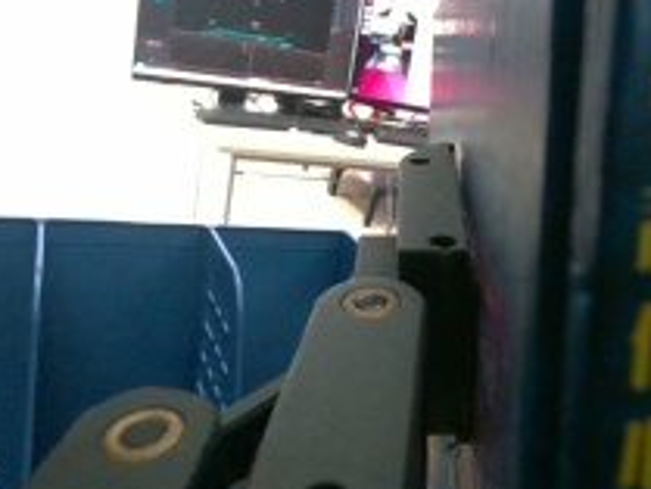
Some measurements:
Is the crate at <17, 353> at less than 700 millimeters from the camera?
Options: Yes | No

Yes

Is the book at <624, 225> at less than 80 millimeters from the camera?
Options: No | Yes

Yes

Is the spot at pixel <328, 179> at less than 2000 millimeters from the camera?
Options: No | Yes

No

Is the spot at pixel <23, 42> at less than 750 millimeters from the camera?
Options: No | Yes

No

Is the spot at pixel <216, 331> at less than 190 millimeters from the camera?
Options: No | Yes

No

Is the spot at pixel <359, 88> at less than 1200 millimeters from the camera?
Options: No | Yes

No

